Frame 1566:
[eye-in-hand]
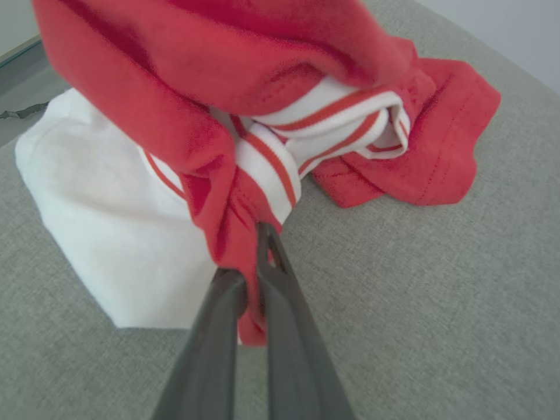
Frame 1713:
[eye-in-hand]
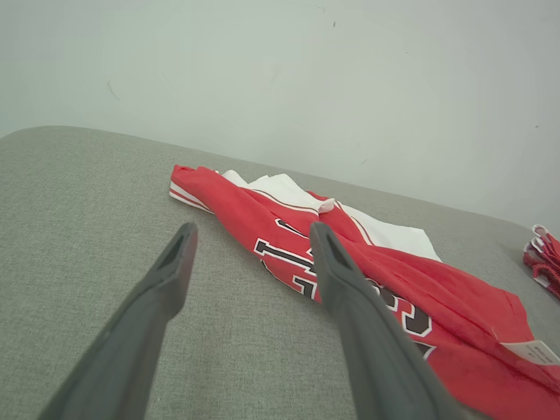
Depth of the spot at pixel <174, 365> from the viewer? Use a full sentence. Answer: The z-distance from the camera to the spot at pixel <174, 365> is 7.1 inches.
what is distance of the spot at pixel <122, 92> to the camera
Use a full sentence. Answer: By my estimate, the spot at pixel <122, 92> is 20.9 inches from the camera.
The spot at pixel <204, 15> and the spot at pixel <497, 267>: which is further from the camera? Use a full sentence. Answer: Out of the spot at pixel <204, 15> and the spot at pixel <497, 267>, the one further from the camera is the spot at pixel <204, 15>.
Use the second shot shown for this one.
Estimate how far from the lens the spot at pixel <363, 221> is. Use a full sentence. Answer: Looking through the camera, the spot at pixel <363, 221> is about 14.7 inches away.
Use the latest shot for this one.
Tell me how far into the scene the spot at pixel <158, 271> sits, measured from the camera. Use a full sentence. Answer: The distance between the lens and the spot at pixel <158, 271> is 3.1 inches.
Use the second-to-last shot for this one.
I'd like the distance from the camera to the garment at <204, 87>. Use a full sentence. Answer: The photo places the garment at <204, 87> at a depth of 2.7 inches.
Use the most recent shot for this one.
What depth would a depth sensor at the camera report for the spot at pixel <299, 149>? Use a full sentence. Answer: The estimated depth of the spot at pixel <299, 149> from the camera is 25.8 inches.
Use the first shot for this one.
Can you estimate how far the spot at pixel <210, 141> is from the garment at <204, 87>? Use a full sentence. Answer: The distance of the garment at <204, 87> from the spot at pixel <210, 141> is about 0.7 inches.
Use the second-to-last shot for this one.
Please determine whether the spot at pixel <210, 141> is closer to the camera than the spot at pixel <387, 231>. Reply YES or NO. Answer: YES
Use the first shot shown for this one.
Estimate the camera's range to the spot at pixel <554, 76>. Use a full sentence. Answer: The scene depth at the spot at pixel <554, 76> is 8.6 inches.
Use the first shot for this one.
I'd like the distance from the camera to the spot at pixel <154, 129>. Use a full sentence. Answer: Relative to the camera, the spot at pixel <154, 129> sits at a depth of 3.0 inches.
